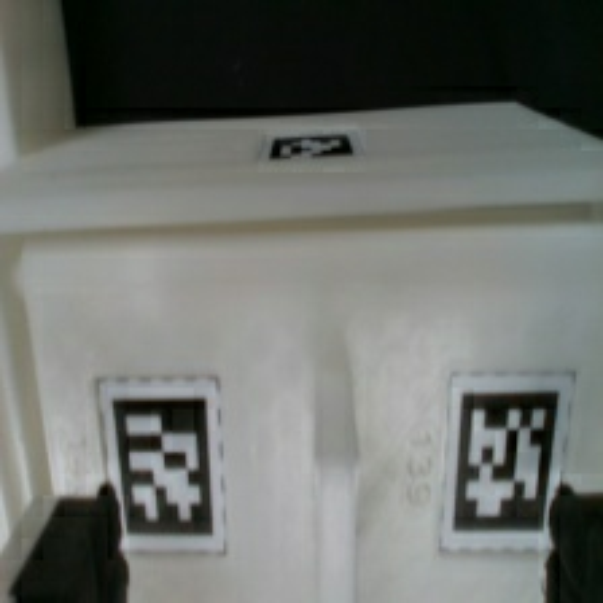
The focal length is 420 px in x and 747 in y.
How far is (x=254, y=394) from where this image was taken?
9.5cm

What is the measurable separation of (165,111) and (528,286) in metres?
0.106

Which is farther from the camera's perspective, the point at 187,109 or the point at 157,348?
the point at 187,109

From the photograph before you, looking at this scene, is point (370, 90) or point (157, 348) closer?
point (157, 348)

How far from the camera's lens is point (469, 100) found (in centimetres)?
13.3

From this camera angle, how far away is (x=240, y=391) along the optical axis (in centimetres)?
9.5

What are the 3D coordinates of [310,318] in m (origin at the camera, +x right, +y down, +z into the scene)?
(0.001, 0.003, 0.091)

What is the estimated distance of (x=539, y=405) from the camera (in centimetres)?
9.2

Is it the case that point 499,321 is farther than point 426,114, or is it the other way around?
point 426,114

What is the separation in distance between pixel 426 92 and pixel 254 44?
54mm

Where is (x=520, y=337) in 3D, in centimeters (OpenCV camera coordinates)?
(4.5, 0.5, 9.0)

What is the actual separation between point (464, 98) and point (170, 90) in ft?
0.299

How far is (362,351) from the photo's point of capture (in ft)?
0.299

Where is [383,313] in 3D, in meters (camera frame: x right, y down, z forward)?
(0.016, 0.002, 0.090)

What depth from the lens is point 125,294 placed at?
9.2 cm

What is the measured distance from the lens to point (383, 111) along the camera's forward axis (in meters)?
0.132

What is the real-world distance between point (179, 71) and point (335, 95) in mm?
48

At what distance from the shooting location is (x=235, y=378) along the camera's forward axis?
0.310 ft

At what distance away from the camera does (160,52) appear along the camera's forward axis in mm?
130

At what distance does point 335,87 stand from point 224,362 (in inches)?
2.55

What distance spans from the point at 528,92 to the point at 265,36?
0.082 metres
